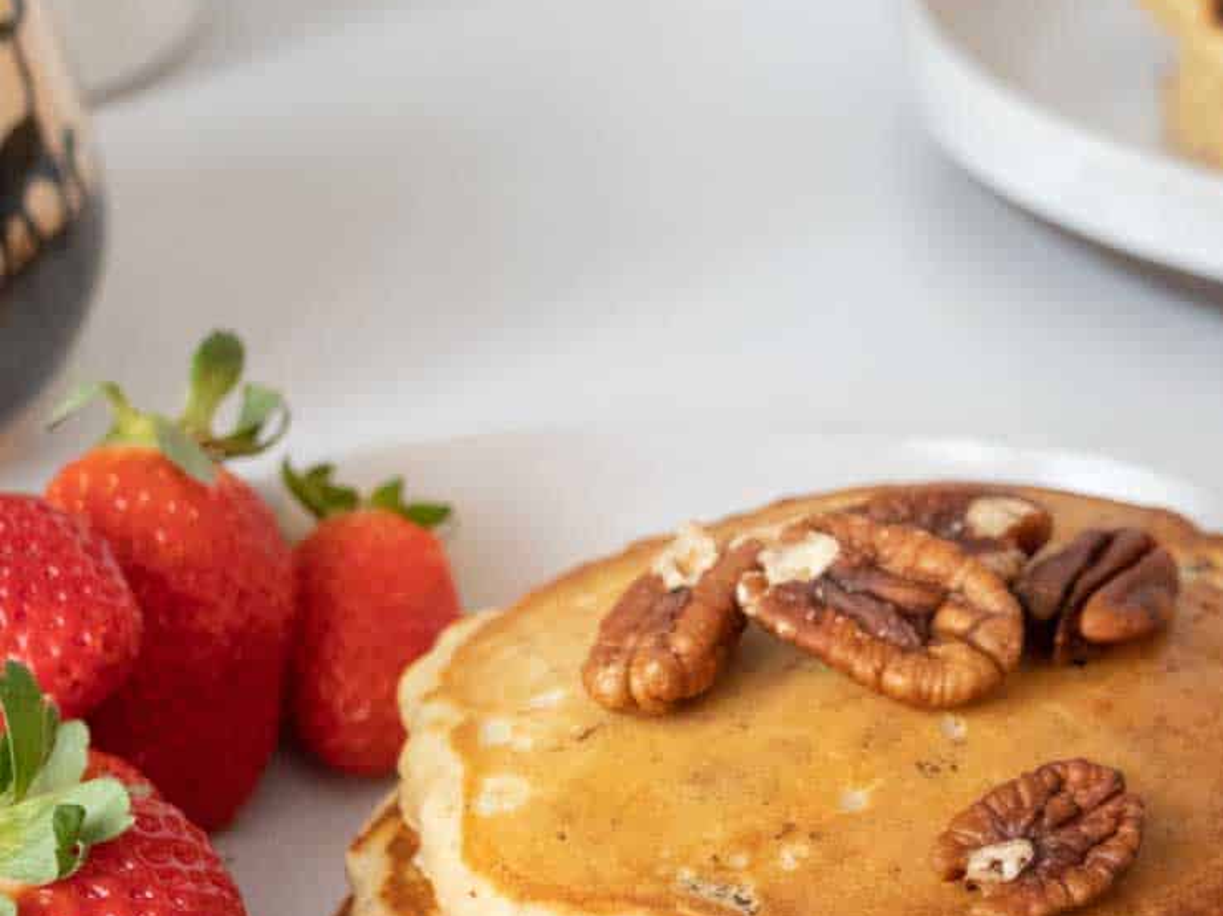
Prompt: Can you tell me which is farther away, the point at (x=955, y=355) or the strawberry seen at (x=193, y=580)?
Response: That's the point at (x=955, y=355).

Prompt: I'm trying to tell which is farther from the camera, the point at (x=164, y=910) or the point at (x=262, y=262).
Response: I think the point at (x=262, y=262).

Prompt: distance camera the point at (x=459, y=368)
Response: The depth is 66 centimeters.

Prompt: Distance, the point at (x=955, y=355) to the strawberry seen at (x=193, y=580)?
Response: About 18 centimeters, straight-line.

